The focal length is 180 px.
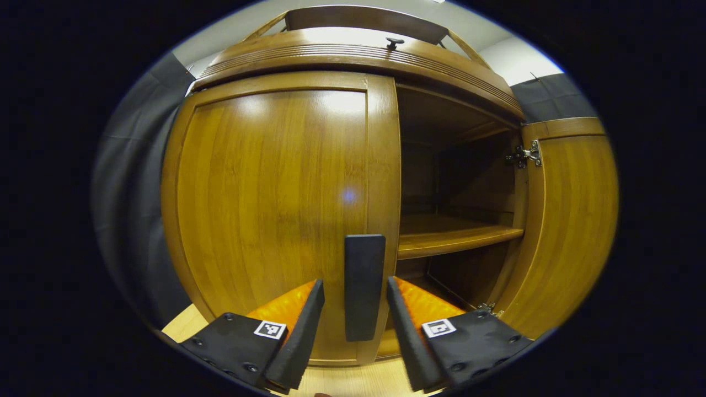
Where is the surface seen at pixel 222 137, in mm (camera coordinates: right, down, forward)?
(-133, -74, 132)

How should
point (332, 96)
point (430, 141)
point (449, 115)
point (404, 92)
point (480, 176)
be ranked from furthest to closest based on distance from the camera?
point (430, 141) > point (480, 176) > point (449, 115) > point (404, 92) > point (332, 96)

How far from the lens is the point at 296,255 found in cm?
15.5

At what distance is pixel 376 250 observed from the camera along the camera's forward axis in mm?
146

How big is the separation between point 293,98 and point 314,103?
2.3 centimetres

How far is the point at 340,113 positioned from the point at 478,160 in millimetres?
356

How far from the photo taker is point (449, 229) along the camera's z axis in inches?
10.60

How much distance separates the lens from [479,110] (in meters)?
0.178

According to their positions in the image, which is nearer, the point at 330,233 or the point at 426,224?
the point at 330,233

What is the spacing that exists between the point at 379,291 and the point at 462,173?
40.2 centimetres

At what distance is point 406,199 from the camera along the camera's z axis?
50.8cm

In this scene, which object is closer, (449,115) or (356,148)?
(356,148)

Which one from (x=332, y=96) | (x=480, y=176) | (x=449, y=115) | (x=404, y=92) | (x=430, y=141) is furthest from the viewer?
(x=430, y=141)

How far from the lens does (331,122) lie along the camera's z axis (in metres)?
0.150

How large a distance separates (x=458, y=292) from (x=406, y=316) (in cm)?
46.8

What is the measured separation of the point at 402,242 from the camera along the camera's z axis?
0.680 ft

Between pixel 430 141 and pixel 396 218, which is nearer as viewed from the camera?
pixel 396 218

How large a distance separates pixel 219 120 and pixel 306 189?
0.134 metres

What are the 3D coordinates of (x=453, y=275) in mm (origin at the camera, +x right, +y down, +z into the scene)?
(302, 255, 421)

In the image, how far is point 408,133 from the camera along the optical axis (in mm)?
391

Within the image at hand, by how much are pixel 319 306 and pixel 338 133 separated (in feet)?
0.568

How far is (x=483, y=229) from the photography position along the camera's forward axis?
0.245 meters

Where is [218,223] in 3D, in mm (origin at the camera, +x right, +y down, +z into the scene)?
(-135, 26, 139)
